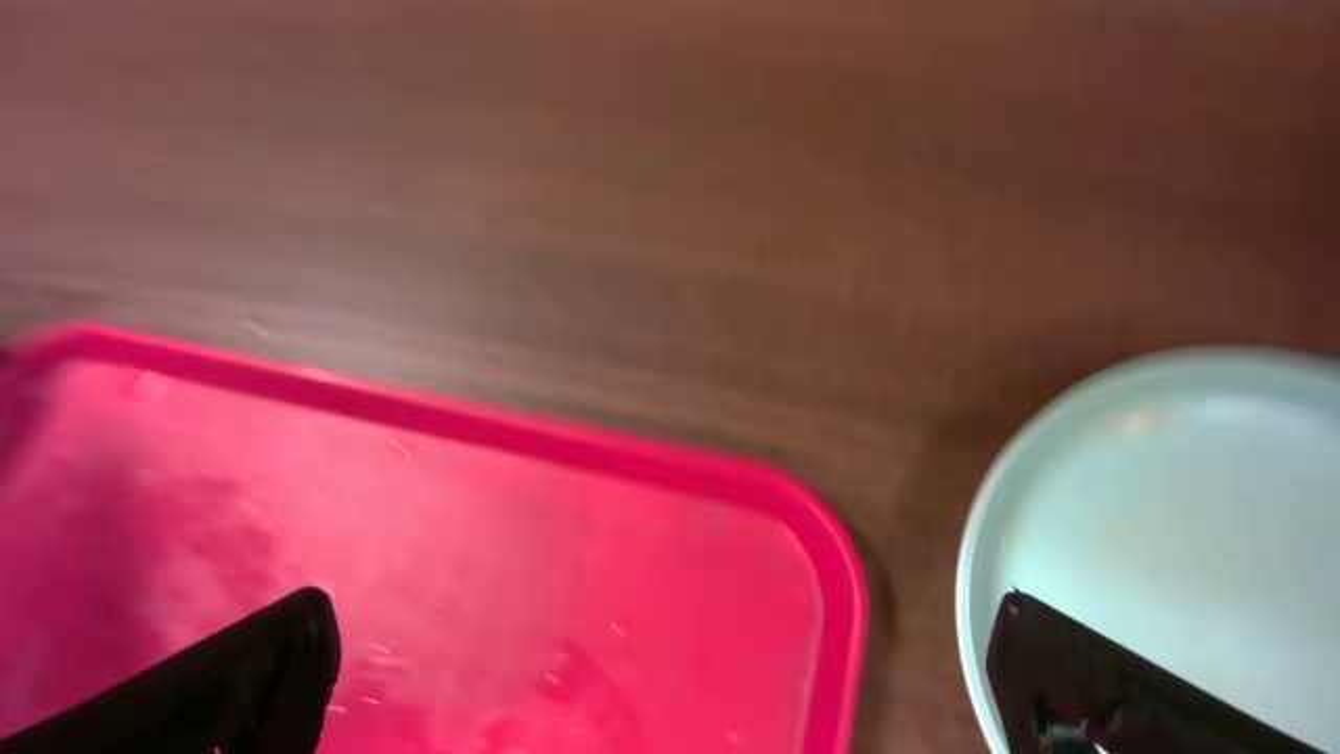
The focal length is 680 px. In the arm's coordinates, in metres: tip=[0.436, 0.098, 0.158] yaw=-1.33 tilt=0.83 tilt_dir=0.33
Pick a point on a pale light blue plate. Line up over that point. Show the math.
Pale light blue plate: pixel (1156, 516)
Going straight down, the gripper lands at: (707, 647)
Error right in the picture ≈ 0.160 m
Error up in the picture ≈ 0.044 m
Picture right, in the arm's axes = (cos(yaw), sin(yaw)) = (cos(-1.33), sin(-1.33)) = (0.238, -0.971)
Picture up, in the arm's axes = (-sin(yaw), cos(yaw)) = (0.971, 0.238)
Move = error right × picture right + error up × picture up = 0.160 × (0.238, -0.971) + 0.044 × (0.971, 0.238) = (0.081, -0.145) m
New position = tip + move = (0.436, 0.098) + (0.081, -0.145) = (0.517, -0.047) m
Length of the move = √(0.081² + (-0.145)²) = 0.166 m
Lined up before the move (within 0.02 m)? 0.166 ≥ 0.02, so no
